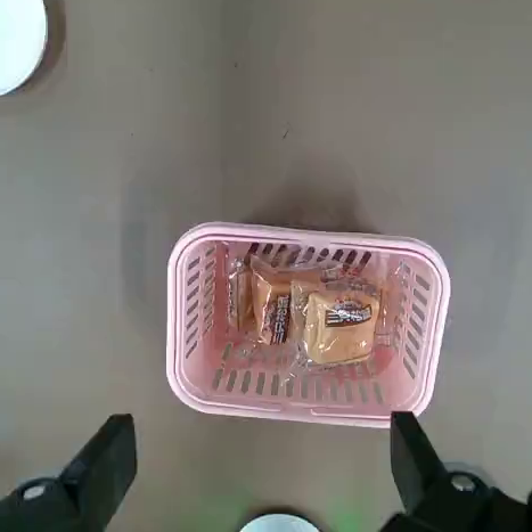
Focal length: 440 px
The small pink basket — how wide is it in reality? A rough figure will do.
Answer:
27 centimetres
